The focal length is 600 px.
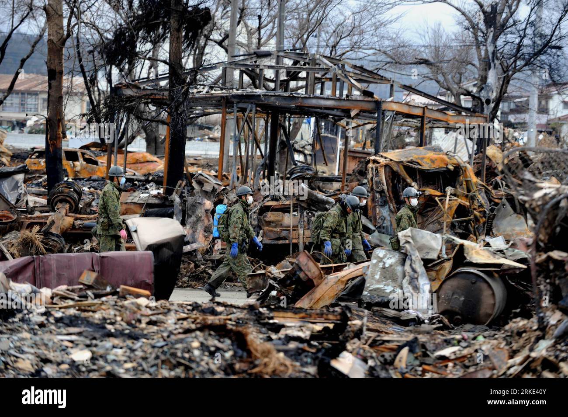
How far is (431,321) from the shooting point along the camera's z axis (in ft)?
24.0

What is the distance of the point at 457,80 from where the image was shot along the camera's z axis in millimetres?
31812

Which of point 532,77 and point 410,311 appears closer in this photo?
point 410,311

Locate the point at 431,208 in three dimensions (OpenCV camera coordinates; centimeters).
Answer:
(298, 0, 1209)

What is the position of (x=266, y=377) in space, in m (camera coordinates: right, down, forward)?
(-0.13, 1.31, 4.68)

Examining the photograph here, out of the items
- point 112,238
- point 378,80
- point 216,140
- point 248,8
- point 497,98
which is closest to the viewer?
point 112,238

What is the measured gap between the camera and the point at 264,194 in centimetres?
1270

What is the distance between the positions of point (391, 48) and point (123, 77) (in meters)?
17.6

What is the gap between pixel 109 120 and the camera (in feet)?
51.5

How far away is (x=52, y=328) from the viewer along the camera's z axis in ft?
18.9

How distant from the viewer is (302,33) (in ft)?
91.0

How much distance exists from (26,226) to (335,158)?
1947 cm

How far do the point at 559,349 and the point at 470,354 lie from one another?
0.87 metres

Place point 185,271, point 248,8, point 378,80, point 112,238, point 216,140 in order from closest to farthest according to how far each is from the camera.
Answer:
point 112,238
point 185,271
point 378,80
point 248,8
point 216,140

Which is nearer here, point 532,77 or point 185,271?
point 185,271

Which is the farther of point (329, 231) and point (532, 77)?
point (532, 77)

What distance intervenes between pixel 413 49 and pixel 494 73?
12.0 metres

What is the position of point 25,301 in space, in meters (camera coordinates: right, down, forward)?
(-2.67, 0.96, 6.20)

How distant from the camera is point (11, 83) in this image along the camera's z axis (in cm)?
2178

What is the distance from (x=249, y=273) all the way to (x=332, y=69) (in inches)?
331

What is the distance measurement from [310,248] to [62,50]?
27.4ft

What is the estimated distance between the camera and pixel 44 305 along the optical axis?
625 centimetres
